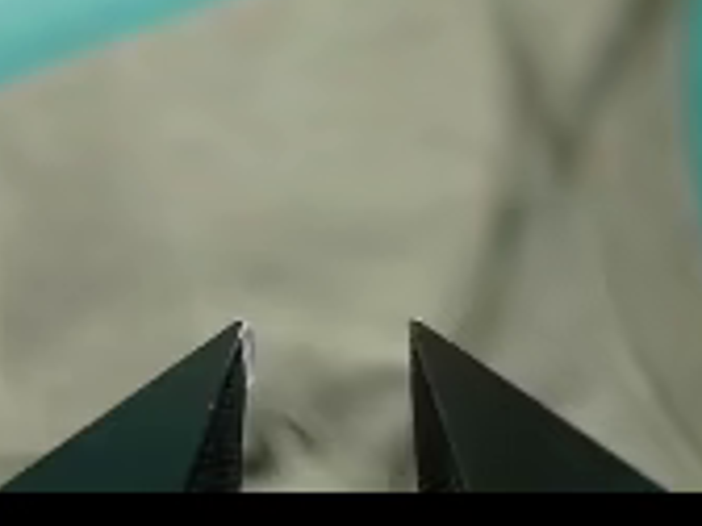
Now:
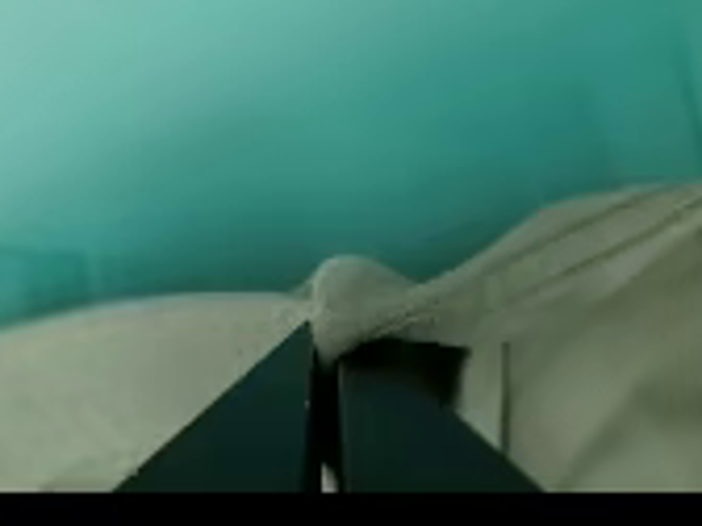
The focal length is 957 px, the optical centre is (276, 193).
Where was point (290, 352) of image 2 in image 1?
on the gripper
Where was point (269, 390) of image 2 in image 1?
on the gripper
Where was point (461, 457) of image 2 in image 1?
on the gripper
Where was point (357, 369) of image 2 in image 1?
on the gripper
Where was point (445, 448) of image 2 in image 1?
on the gripper
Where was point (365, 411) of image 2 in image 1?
on the gripper
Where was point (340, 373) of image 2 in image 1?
on the gripper
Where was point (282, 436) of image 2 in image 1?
on the gripper
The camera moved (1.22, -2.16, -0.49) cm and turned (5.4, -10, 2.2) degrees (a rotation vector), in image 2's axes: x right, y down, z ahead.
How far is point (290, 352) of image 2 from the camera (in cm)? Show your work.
Same point in image 1: it moves with the camera, so can't triangulate
Depth ≈ 15.0 cm
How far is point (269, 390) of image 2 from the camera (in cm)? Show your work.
Same point in image 1: it moves with the camera, so can't triangulate
Depth ≈ 13.4 cm
